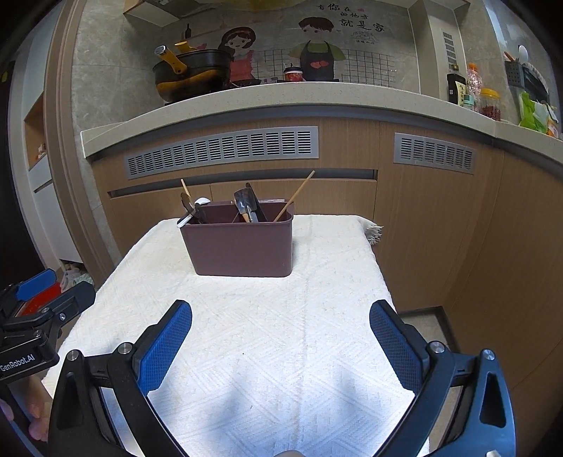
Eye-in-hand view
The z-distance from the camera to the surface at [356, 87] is 37 cm.
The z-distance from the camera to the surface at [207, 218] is 39 cm.
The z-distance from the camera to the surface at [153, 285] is 35 cm.
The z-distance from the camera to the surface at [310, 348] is 24 cm.
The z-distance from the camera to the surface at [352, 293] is 32 cm.
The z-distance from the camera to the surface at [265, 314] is 30 cm.
